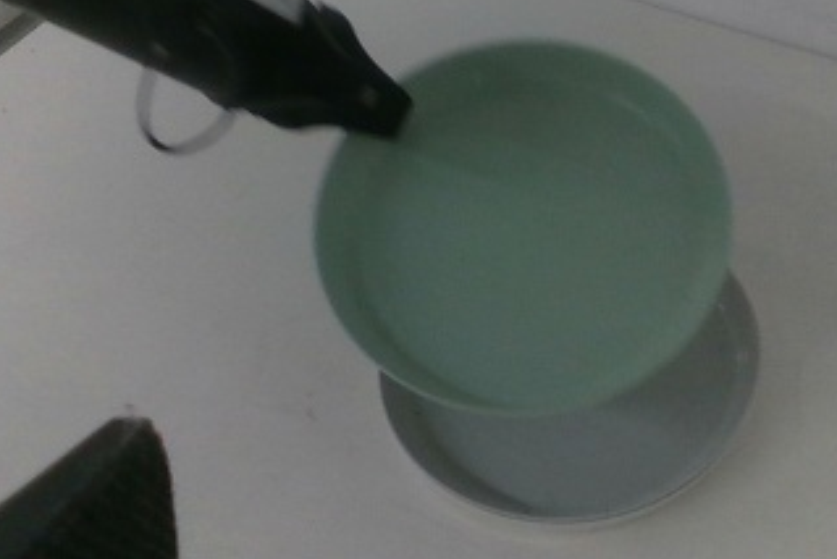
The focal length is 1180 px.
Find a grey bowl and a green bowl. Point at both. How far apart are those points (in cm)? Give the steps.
Grey bowl: pixel (554, 465), depth ≈ 54.8 cm
Green bowl: pixel (536, 221), depth ≈ 51.3 cm
Difference in the image plane ≈ 11.4 cm
Depth difference = 54.8 − 51.3 = 3.5 cm
Distance = √(difference in the image plane² + depth difference²) = √(11.4² + 3.5²) = 11.9 cm
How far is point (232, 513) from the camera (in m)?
0.556
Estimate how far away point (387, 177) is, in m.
0.526
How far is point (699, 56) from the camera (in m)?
0.746
